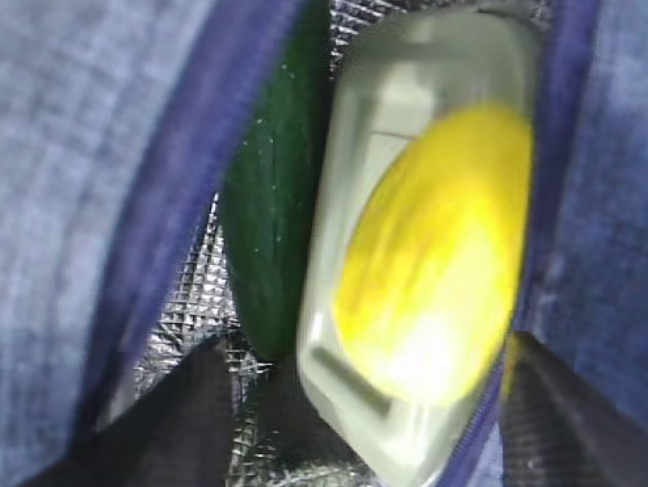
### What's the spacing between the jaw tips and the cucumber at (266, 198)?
approximately 9.7 cm

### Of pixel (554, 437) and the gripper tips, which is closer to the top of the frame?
the gripper tips

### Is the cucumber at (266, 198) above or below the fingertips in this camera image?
above

